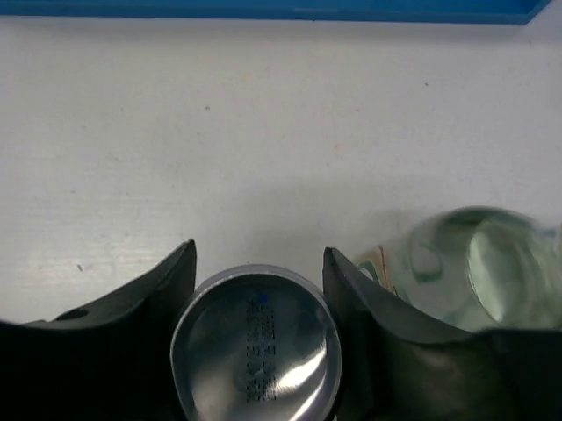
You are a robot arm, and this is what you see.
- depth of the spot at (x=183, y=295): 0.108 meters
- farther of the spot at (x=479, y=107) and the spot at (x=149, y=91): The spot at (x=479, y=107)
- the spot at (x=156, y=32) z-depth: 0.273 meters
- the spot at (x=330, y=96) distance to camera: 0.288 meters
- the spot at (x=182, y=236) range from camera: 0.230 meters
